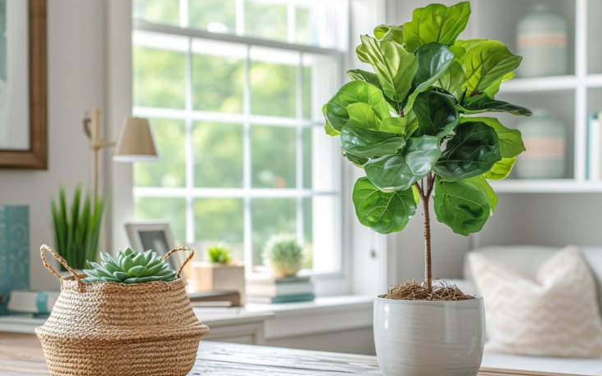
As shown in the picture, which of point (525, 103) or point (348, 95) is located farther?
point (525, 103)

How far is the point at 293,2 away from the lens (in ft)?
12.6

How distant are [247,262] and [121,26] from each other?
1093 mm

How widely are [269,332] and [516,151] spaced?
210cm

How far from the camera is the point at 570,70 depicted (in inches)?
169

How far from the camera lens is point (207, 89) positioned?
4864 millimetres

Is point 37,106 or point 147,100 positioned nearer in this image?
point 37,106

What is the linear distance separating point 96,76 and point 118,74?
0.07 m

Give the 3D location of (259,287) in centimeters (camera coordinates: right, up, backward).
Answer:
(-16, -37, -349)

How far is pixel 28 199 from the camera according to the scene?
2806 millimetres

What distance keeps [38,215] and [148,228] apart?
353 millimetres

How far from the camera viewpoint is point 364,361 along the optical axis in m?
1.70

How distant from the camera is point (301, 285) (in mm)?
3522

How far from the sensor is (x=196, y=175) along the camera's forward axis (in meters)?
6.46

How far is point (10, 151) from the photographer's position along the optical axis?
9.00ft

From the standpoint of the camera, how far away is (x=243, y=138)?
11.9ft

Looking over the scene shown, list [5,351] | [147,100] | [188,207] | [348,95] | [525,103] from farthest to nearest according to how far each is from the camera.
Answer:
[147,100], [525,103], [188,207], [5,351], [348,95]

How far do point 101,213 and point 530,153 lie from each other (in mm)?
2129

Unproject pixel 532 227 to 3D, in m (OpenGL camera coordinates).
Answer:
(1.12, -0.19, -4.48)

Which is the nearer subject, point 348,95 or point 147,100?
point 348,95

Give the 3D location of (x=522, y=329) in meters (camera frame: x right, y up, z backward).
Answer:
(0.84, -0.54, -3.55)

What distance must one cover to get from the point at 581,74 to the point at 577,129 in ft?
0.75

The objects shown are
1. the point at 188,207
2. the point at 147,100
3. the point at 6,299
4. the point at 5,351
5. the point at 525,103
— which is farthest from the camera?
the point at 147,100
